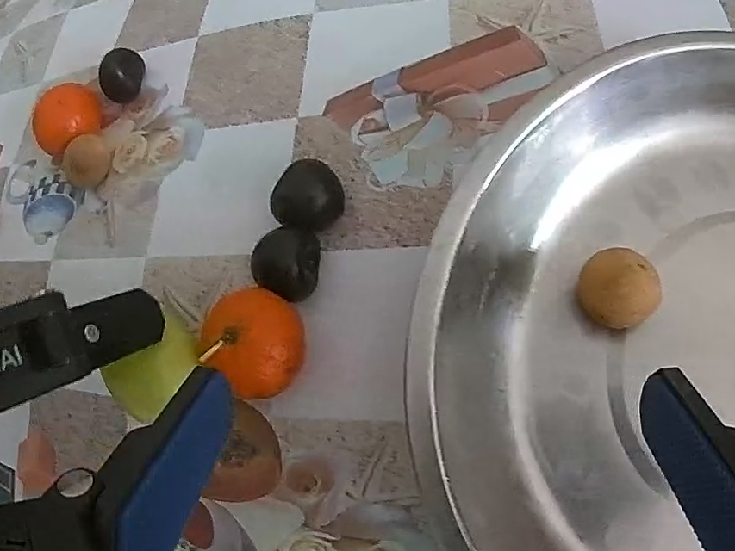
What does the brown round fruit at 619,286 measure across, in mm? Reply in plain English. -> The brown round fruit at 619,286 has a width of 26mm.
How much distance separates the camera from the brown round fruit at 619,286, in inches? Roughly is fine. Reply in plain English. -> Measured from the camera, the brown round fruit at 619,286 is 6in away.
